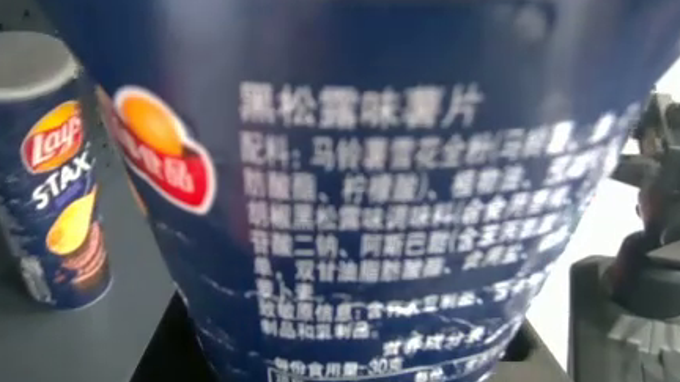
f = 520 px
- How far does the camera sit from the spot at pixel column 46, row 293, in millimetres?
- 372 millimetres, roughly.
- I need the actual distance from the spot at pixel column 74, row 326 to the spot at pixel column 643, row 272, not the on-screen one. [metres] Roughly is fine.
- I'd say 0.46 metres.
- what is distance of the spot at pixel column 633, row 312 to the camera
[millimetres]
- Estimated at 480 millimetres.
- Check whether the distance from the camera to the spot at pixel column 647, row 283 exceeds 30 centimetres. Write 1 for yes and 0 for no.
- 1
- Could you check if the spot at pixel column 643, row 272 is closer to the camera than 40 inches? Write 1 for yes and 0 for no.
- 1
